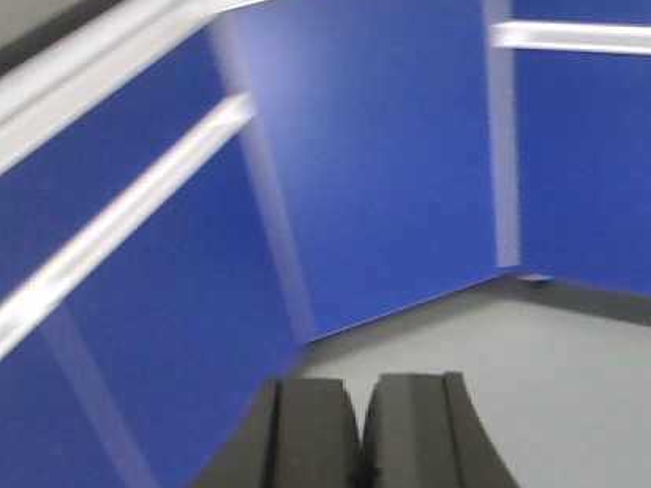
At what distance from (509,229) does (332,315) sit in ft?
1.061

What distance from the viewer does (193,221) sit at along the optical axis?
95.9 centimetres

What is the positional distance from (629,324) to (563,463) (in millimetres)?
282

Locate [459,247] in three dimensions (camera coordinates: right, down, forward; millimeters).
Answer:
(224, 6, 1287)

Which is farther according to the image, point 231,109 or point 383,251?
point 383,251

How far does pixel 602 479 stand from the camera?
3.637ft

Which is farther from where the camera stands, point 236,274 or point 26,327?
point 236,274

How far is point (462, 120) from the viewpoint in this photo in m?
1.142

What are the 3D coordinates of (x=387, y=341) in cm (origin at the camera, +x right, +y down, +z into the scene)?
(10.8, 16.8, 132.6)

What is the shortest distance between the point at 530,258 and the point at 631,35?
1.380 ft

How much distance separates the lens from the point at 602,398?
1.186 m

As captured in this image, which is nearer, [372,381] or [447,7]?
[447,7]

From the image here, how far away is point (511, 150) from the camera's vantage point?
3.835 feet

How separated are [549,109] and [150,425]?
2.251 ft

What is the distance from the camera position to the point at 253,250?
110.5cm

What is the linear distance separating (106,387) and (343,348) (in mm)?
539

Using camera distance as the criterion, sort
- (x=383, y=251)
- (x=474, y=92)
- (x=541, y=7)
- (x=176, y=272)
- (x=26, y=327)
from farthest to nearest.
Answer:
1. (x=383, y=251)
2. (x=474, y=92)
3. (x=541, y=7)
4. (x=176, y=272)
5. (x=26, y=327)

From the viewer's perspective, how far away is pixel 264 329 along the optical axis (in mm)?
1177

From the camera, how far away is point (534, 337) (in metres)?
1.290

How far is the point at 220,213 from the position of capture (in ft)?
3.318

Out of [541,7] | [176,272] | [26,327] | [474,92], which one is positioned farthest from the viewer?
[474,92]

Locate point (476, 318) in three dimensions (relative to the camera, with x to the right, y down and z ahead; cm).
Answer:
(26.3, 12.9, 134.0)

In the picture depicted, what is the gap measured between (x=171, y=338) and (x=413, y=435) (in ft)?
2.890
